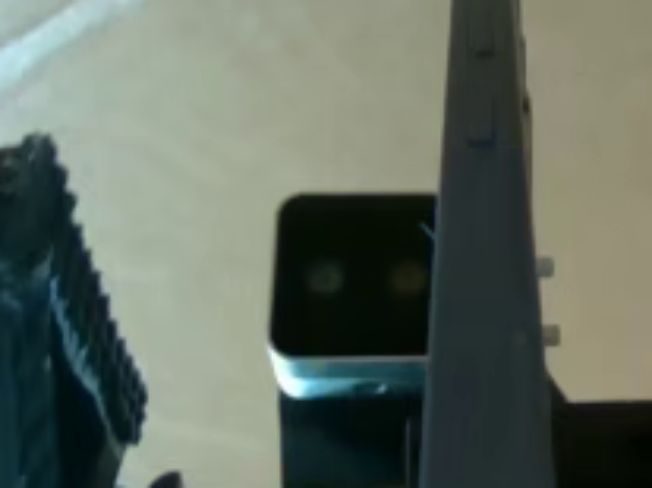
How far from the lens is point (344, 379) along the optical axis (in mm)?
223

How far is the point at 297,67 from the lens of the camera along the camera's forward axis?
0.479 metres

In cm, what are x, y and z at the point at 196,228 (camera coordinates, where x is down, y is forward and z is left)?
(-0.8, 56.0, 6.4)

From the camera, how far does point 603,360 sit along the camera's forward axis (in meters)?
0.768

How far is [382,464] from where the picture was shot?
0.766 feet

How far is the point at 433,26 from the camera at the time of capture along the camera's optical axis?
470 mm

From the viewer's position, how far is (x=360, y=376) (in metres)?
0.221

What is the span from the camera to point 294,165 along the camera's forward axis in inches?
20.89

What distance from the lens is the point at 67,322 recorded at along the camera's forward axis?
15.7 cm

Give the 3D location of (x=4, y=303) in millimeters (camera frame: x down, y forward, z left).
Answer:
(7, 135, 38)

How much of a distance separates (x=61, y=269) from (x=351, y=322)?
0.083m

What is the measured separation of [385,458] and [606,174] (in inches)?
15.23

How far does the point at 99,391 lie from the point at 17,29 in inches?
11.78

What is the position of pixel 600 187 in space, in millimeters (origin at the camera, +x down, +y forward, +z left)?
(-34, 589, -163)

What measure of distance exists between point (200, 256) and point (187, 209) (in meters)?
0.042

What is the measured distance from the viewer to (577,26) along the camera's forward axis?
48.1 centimetres
